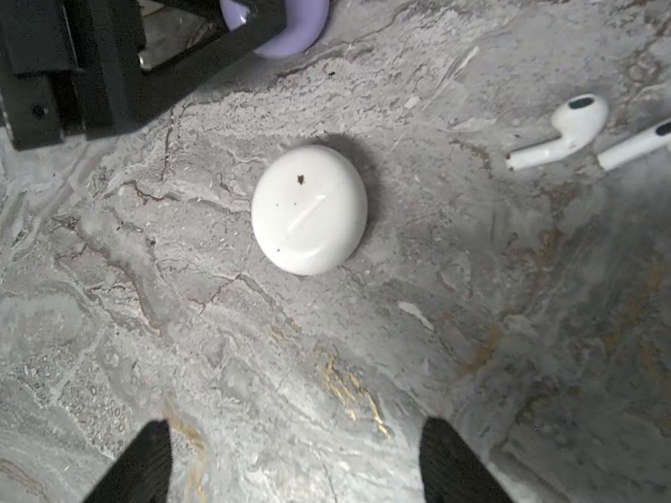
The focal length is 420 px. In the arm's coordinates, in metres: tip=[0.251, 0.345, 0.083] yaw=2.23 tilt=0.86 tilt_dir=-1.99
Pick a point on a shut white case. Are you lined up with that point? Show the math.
Shut white case: pixel (309, 209)
Going straight down, the gripper lands at: (385, 396)
Gap right in the picture: about -0.020 m
Gap up in the picture: about 0.065 m
Picture right, in the arm's axes = (cos(yaw), sin(yaw)) = (cos(2.23), sin(2.23)) = (-0.612, 0.790)
Picture up, in the arm's axes = (-sin(yaw), cos(yaw)) = (-0.790, -0.612)
Move = gap right * picture right + gap up * picture up = -0.020 * (-0.612, 0.790) + 0.065 * (-0.790, -0.612) = (-0.039, -0.056) m
Target = tip + move = (0.251, 0.345) + (-0.039, -0.056) = (0.212, 0.289) m
Distance to move = sqrt((-0.039)^2 + (-0.056)^2) = 0.068 m
Lined up (within 0.02 m)? 0.068 >= 0.02, so no
